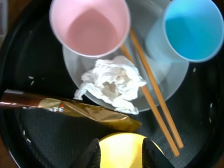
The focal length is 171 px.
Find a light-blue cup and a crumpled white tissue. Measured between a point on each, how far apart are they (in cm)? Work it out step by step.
Light-blue cup: at (193, 26), depth ≈ 22.3 cm
Crumpled white tissue: at (111, 84), depth ≈ 23.4 cm
Gap in the image plane ≈ 13.3 cm
Depth gap = 23.4 - 22.3 = 1.1 cm
Total distance = √(gap in the image plane² + depth gap²) = √(13.3² + 1.1²) = 13.3 cm
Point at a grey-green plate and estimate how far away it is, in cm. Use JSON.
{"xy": [175, 76], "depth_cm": 26.8}
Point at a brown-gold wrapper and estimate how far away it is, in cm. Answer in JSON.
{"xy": [68, 107], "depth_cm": 22.6}
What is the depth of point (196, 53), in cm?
21.0
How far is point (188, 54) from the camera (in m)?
0.219
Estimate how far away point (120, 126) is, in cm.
24.5
